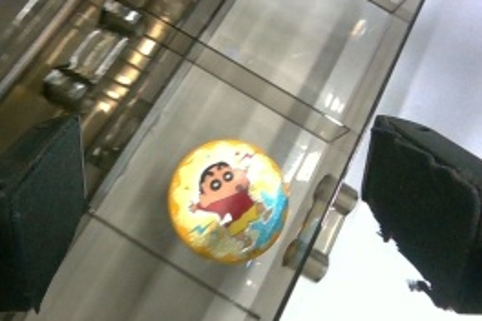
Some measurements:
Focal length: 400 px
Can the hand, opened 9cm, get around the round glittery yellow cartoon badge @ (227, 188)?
Yep.

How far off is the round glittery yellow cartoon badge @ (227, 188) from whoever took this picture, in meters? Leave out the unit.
0.141

